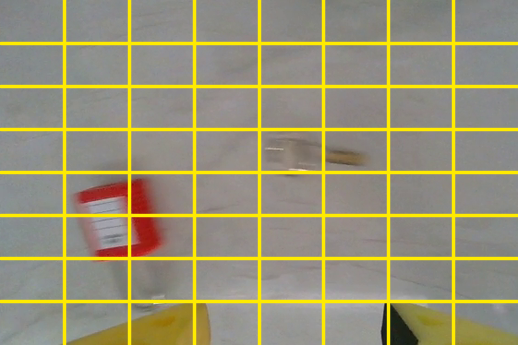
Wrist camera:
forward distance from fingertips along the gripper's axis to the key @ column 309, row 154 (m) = 0.12
